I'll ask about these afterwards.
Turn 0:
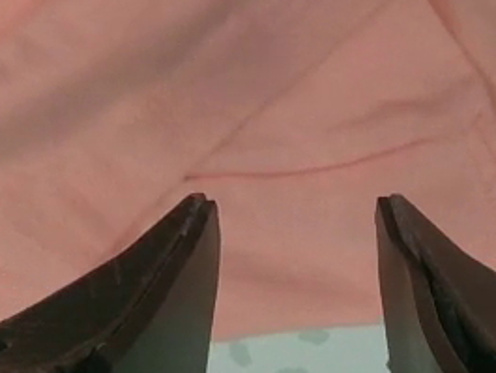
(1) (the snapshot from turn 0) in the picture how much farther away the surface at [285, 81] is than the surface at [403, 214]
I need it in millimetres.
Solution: 100
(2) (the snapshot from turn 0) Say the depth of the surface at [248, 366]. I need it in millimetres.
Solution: 273
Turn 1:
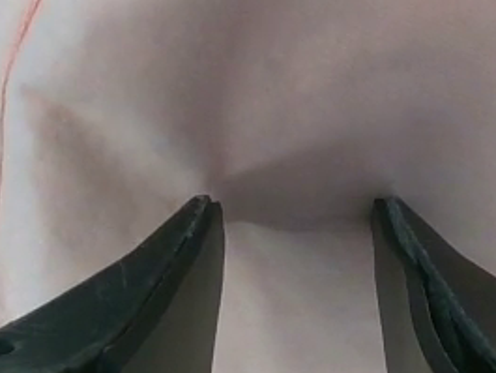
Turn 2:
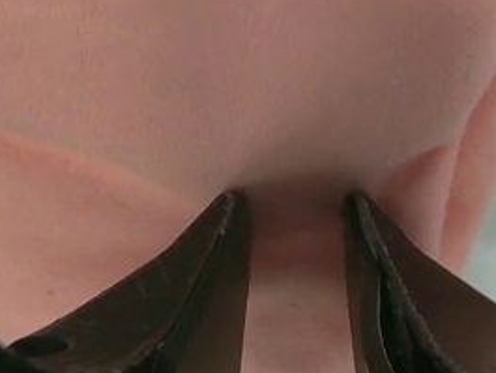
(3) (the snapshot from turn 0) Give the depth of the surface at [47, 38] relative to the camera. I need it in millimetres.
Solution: 226
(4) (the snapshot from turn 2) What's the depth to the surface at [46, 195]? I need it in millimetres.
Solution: 166
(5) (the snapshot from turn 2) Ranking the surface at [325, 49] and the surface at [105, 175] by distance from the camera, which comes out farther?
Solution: surface at [105, 175]
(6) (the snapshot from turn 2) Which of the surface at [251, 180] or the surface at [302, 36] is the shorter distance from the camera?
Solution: surface at [302, 36]
